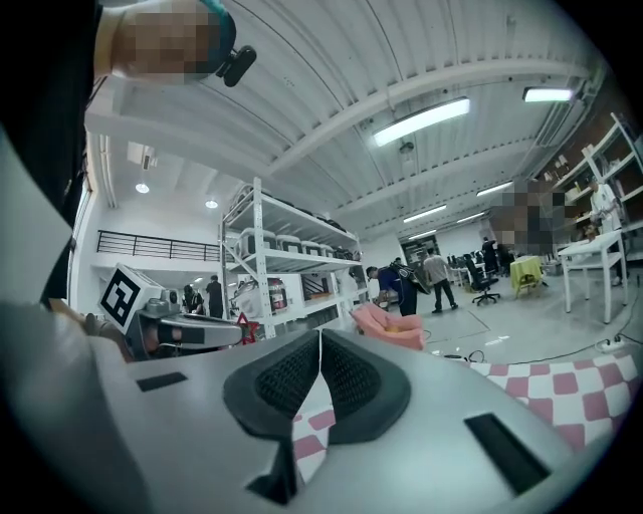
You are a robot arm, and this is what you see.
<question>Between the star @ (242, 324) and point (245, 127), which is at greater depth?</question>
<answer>point (245, 127)</answer>
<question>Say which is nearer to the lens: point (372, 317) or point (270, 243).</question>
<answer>point (270, 243)</answer>
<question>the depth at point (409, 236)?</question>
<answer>5.05 m</answer>
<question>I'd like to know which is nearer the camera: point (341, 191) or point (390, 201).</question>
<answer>point (341, 191)</answer>
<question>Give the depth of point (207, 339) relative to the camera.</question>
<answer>0.14 m</answer>
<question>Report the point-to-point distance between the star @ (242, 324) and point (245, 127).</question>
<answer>2.04 m</answer>
